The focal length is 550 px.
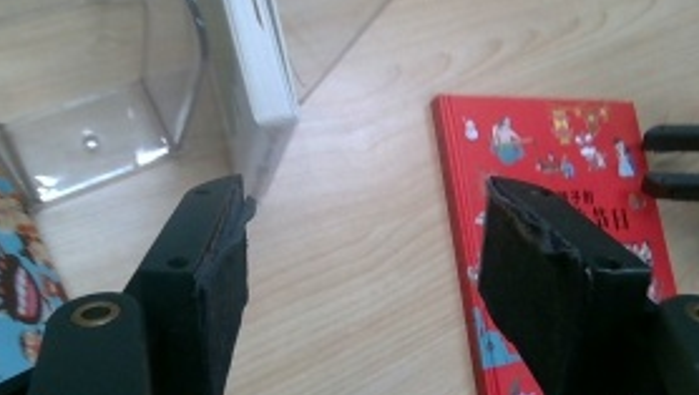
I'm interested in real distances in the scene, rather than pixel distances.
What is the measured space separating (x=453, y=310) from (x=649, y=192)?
0.181 metres

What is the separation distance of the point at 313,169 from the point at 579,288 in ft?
0.856

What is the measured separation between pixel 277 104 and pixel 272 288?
0.147 metres

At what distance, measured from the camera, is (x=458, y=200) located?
35.5 cm

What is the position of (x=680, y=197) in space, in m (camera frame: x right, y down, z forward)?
(0.229, 0.000, 0.395)

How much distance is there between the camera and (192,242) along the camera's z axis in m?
0.081

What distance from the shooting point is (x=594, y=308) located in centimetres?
7.6

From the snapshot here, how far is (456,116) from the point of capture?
1.206 feet

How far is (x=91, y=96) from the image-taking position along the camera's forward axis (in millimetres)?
290

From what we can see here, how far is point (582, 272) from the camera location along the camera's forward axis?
0.077 m

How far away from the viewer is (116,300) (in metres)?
0.072

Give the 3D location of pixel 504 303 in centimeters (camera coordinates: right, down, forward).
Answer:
(2.7, 1.9, 9.9)

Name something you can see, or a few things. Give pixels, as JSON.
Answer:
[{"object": "clear rack", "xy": [91, 99]}]

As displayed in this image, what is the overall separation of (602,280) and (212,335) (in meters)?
0.055

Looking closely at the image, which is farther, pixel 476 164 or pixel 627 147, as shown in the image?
pixel 627 147

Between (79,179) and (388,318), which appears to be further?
(388,318)

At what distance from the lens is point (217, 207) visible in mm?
94

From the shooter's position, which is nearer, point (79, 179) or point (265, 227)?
point (79, 179)
